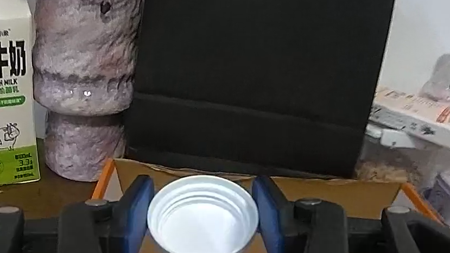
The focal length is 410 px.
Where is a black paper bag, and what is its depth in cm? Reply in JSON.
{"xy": [265, 27], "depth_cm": 40.3}
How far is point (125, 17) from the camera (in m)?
0.424
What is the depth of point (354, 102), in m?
0.408
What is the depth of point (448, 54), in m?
0.492
